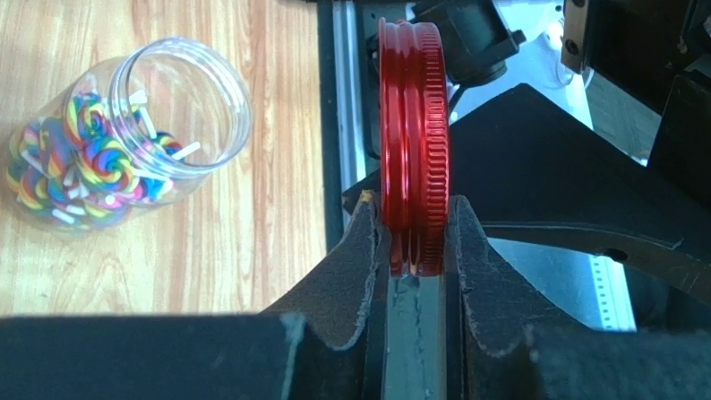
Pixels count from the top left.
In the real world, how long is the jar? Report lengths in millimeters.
131
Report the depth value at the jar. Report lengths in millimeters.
273
